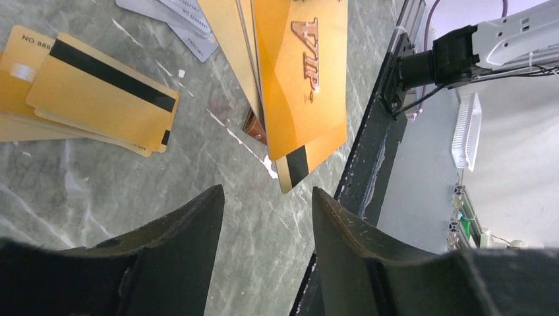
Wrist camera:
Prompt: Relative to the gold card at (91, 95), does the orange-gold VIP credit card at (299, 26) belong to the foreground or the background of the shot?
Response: The foreground

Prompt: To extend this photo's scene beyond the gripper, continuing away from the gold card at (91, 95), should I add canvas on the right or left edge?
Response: Right

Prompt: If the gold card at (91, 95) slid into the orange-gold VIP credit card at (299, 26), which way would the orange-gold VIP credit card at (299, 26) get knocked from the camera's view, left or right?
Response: Right

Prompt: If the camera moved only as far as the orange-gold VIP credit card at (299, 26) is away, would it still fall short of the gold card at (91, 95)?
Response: Yes

